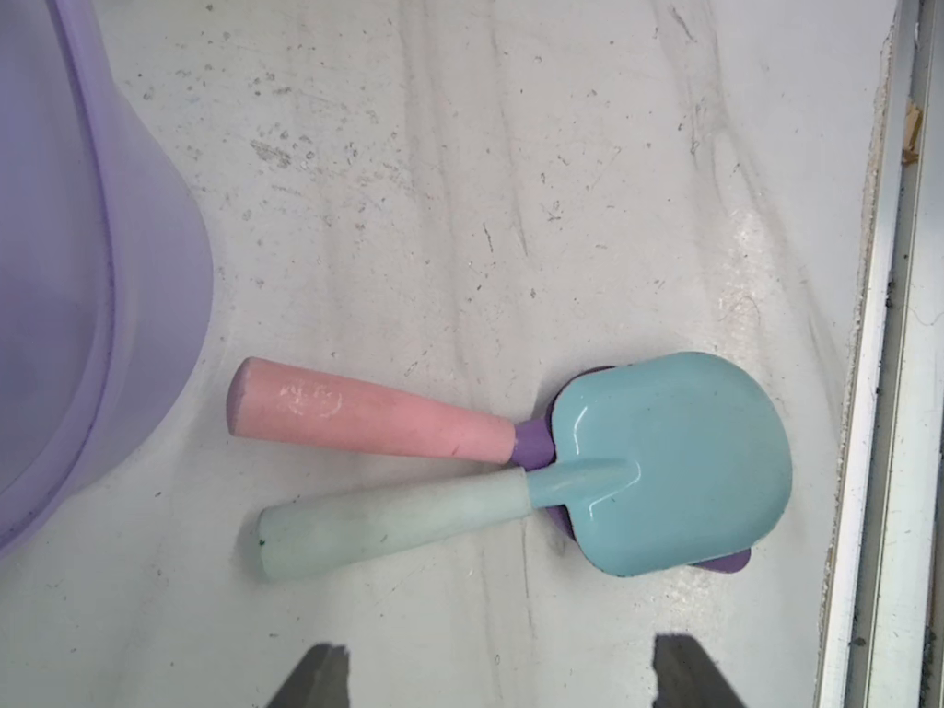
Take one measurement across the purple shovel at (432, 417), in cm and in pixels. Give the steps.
Actual size ≈ 11.8 cm
Edge pixels: (227, 399), (549, 428)
Apparent size = sqrt((549 - 227)^2 + (428 - 399)^2) = 323 px
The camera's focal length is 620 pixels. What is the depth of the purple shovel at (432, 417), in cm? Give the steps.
Depth = focal length * actual size / apparent size = 620 * 11.8 / 323 = 22.7 cm
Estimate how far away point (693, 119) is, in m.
0.288
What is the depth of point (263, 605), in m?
0.235
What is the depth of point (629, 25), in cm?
29.6
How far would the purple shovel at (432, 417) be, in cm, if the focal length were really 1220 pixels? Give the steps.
Depth = focal length * actual size / apparent size = 1220 * 11.8 / 323 = 44.6 cm
